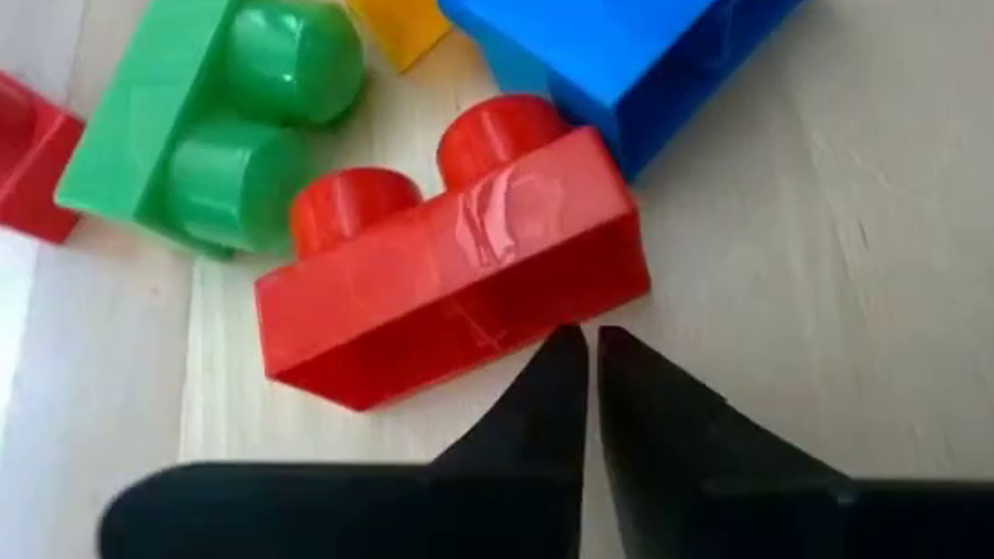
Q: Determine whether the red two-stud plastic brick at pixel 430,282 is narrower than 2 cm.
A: No.
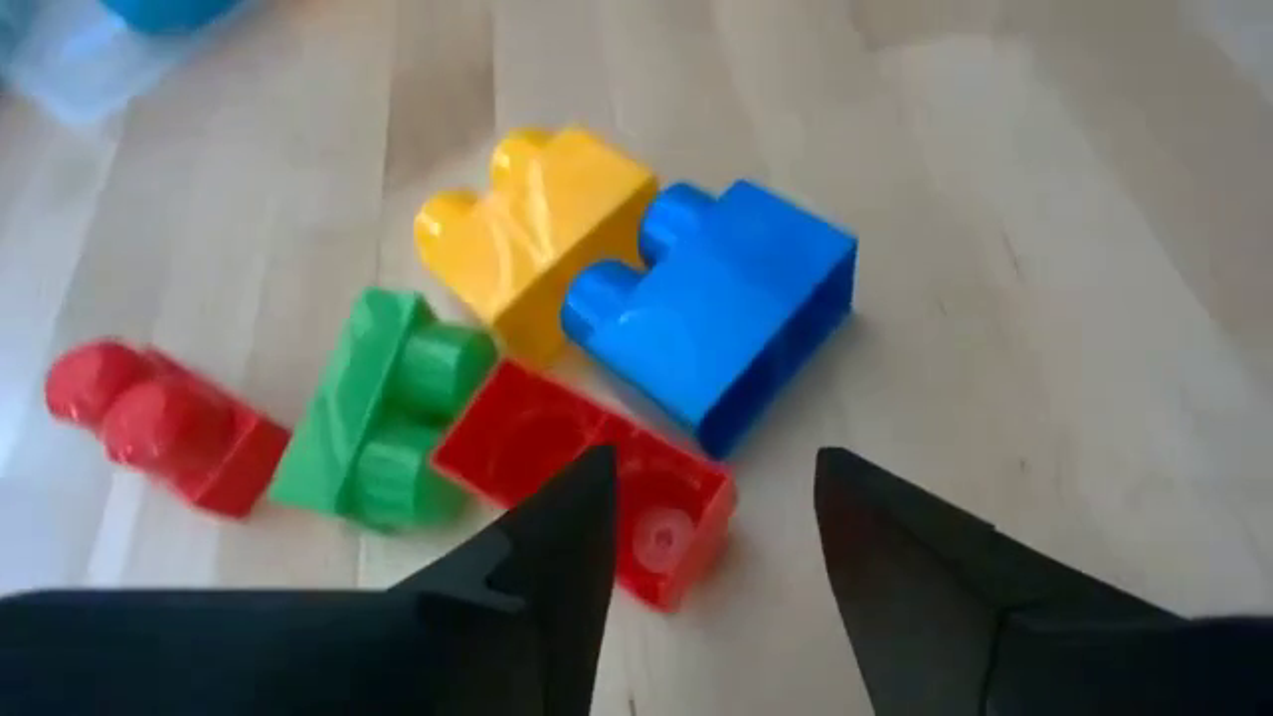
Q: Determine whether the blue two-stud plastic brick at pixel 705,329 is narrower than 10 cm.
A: Yes.
